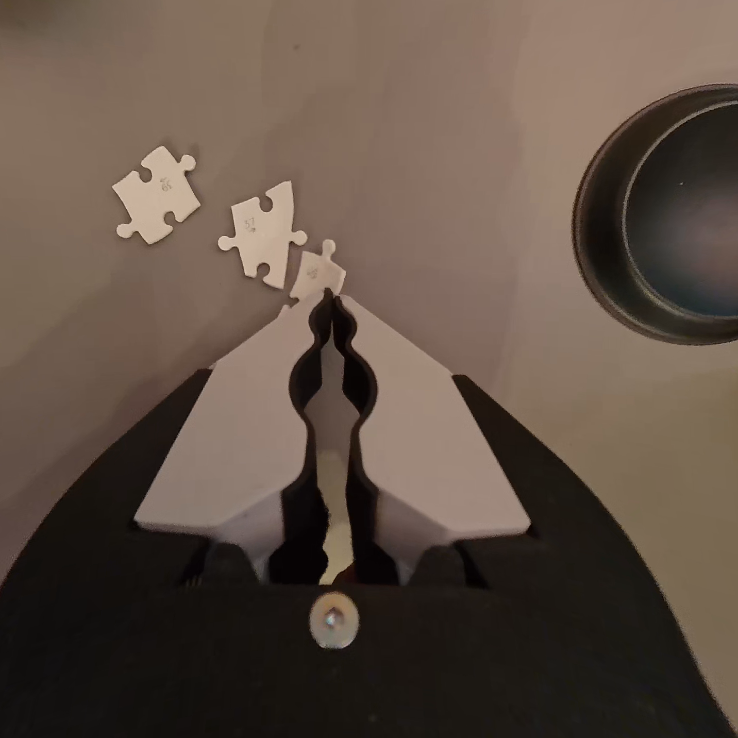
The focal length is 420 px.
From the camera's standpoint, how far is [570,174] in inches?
6.14

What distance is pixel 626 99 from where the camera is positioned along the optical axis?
151mm

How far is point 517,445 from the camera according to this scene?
0.082 meters

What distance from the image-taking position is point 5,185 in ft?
0.497

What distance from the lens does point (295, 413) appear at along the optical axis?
0.275 feet

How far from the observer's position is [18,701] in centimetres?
4.3

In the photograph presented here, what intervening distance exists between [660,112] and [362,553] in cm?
20.0

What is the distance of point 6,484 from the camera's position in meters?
0.176

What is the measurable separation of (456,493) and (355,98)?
14.6cm

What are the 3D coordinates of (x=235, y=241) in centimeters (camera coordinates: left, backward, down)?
(5.4, -15.6, -5.1)

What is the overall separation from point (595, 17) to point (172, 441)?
0.194m

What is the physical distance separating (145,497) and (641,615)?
0.073 m

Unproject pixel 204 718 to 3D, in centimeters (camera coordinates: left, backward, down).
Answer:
(1.7, -4.4, 3.5)

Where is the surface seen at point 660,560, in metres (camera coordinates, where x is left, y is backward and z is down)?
(-0.114, -0.185, 0.075)

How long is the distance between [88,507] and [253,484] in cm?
2.6

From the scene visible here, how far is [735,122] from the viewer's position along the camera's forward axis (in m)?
0.142

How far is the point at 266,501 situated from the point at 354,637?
0.024 meters

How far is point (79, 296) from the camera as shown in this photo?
161mm
